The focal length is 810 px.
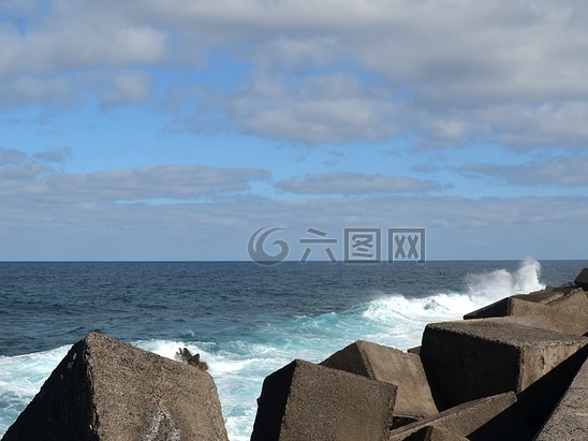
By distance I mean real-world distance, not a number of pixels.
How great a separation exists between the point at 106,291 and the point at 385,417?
47385mm

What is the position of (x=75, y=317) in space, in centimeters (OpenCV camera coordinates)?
(-865, 385, 3265)

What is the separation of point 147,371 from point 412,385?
11.6 ft

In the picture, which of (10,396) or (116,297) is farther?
(116,297)

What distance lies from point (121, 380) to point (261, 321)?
25926 millimetres

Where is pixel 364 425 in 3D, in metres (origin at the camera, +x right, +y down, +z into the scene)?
(0.39, 1.14, 4.46)

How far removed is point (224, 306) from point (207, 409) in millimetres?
34656

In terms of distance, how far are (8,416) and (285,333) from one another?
1245 cm

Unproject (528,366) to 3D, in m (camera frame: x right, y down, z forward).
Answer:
(1.75, 1.09, 5.97)

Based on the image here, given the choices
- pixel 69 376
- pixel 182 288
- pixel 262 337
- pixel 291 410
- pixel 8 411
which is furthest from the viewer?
pixel 182 288

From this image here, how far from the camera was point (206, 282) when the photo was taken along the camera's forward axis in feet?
211

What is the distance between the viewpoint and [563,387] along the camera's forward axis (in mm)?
6343

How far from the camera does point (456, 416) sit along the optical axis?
4.98m

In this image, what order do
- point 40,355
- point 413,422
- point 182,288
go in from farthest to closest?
point 182,288 → point 40,355 → point 413,422

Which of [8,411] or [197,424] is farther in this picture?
[8,411]

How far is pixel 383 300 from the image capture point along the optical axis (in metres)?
36.5

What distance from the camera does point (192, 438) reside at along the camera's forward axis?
3.06 meters

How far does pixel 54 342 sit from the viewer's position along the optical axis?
2383cm

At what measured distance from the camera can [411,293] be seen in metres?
48.9

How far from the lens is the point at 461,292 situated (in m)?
49.2

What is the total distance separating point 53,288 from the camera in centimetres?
5541

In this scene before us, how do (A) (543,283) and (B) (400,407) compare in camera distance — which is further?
(A) (543,283)

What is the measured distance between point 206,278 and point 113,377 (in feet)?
236
